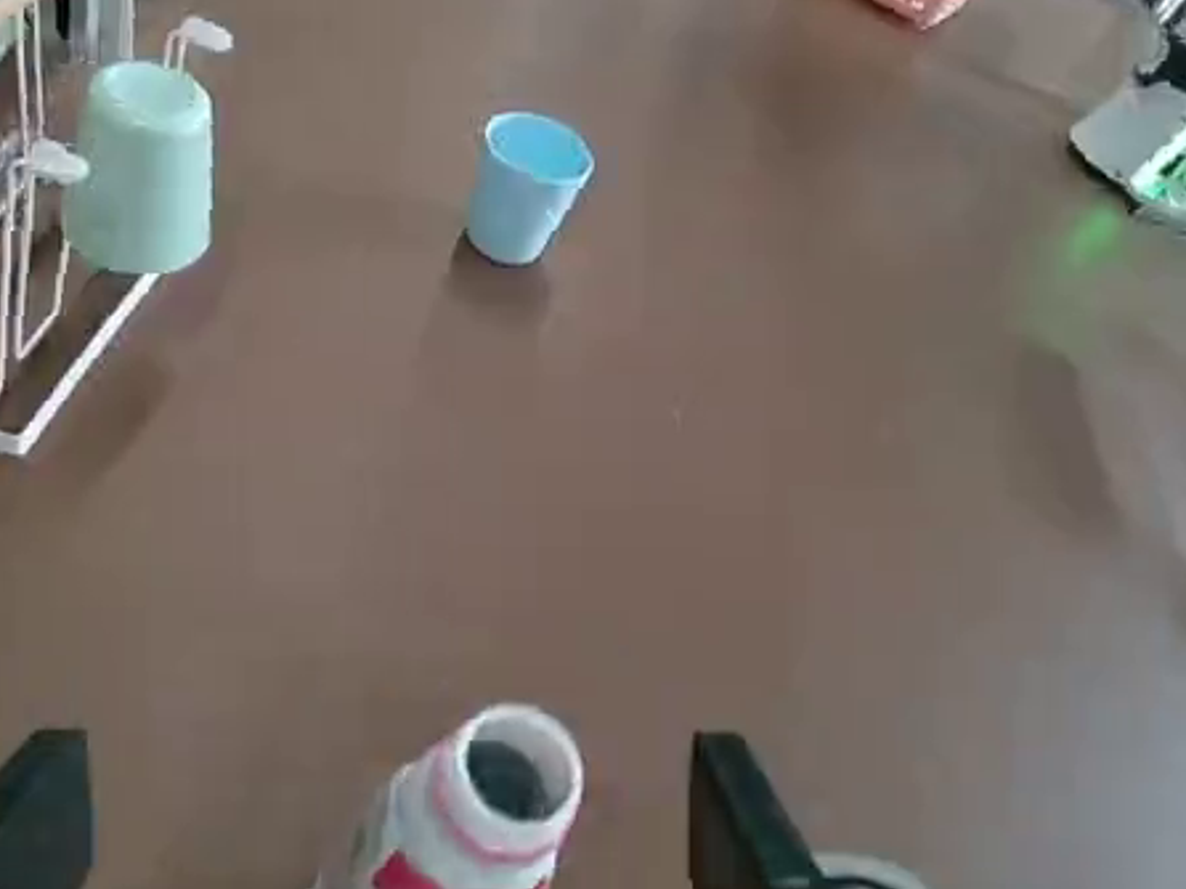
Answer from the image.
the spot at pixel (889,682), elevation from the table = 0.0 cm
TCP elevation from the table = 29.7 cm
